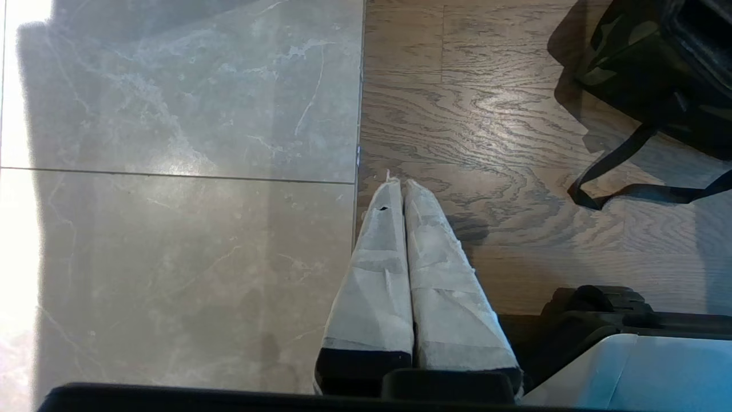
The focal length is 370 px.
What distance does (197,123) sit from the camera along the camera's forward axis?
0.605 m

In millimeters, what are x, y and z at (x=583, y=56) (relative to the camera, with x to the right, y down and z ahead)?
(342, -249, 586)

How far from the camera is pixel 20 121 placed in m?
0.620

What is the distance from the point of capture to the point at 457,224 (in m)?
0.599

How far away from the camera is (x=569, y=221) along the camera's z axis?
1.948 feet

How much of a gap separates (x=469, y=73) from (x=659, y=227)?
393mm

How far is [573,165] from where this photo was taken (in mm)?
592

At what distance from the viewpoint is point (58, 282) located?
0.624m

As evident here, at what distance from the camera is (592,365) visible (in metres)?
0.346

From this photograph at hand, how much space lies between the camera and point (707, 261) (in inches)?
23.18

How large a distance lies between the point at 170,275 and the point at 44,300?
0.238 m

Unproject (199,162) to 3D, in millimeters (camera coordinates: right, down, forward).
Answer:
(-283, -82, 606)

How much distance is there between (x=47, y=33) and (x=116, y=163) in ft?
0.822

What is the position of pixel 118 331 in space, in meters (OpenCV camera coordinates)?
(-0.428, 0.203, 0.617)

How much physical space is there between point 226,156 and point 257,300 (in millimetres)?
243

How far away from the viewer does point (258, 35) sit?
603 millimetres

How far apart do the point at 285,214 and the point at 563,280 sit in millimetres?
465

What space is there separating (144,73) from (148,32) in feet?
0.224
